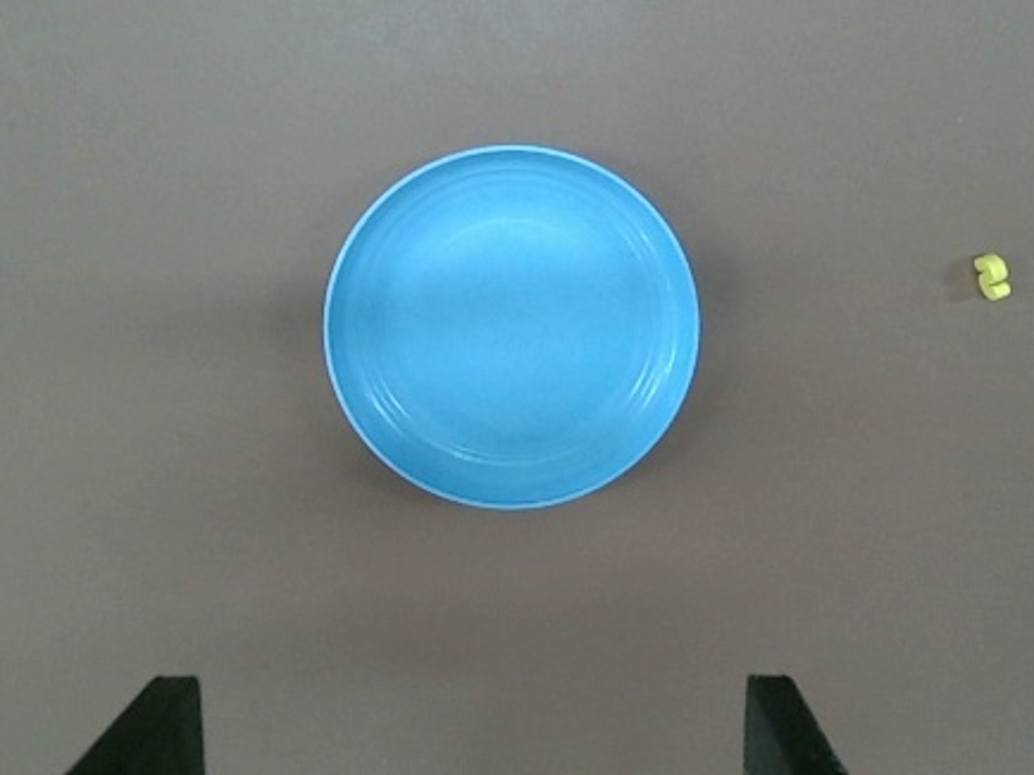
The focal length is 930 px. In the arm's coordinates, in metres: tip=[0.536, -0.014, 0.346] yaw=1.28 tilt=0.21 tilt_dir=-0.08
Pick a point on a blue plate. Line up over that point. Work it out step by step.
Blue plate: at (513, 318)
Where the gripper would land: (485, 278)
Error right in the picture ~ 0.014 m
Error up in the picture ~ -0.022 m
Picture right, in the arm's axes = (cos(yaw), sin(yaw)) = (cos(1.28), sin(1.28)) = (0.287, 0.958)
Picture up, in the arm's axes = (-sin(yaw), cos(yaw)) = (-0.958, 0.287)
Move = error right * picture right + error up * picture up = 0.014 * (0.287, 0.958) + (-0.022) * (-0.958, 0.287) = (0.025, 0.007) m
Goal = tip + move = (0.536, -0.014) + (0.025, 0.007) = (0.561, -0.007) m
Distance to move = sqrt(0.025**2 + 0.007**2) = 0.026 m
Lined up before moving (within 0.02 m)? 0.026 >= 0.02, so no
